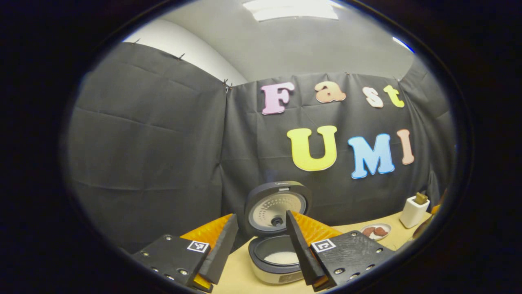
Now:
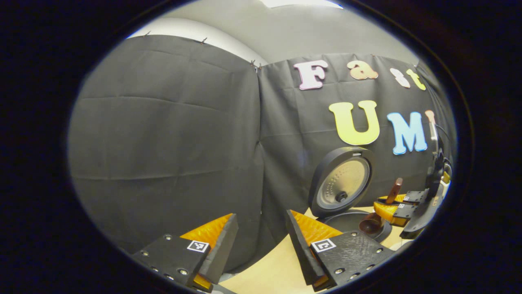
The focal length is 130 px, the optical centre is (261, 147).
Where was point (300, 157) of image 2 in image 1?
[256, 180]
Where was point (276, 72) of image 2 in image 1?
[244, 94]
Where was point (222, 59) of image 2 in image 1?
[194, 79]
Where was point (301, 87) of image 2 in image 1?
[263, 112]
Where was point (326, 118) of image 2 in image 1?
[282, 144]
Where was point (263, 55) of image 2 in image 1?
[241, 70]
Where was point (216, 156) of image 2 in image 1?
[176, 176]
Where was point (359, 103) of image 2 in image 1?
[319, 129]
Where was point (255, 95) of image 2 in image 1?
[220, 117]
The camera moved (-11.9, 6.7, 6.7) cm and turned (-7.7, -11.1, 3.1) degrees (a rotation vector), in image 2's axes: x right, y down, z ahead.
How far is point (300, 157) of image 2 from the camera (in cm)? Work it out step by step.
In image 1: (256, 180)
Lens distortion: too large to triangulate
Estimated depth ≈ 88.4 cm
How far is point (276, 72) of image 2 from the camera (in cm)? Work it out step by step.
In image 1: (244, 94)
Lens distortion: too large to triangulate
Estimated depth ≈ 98.5 cm
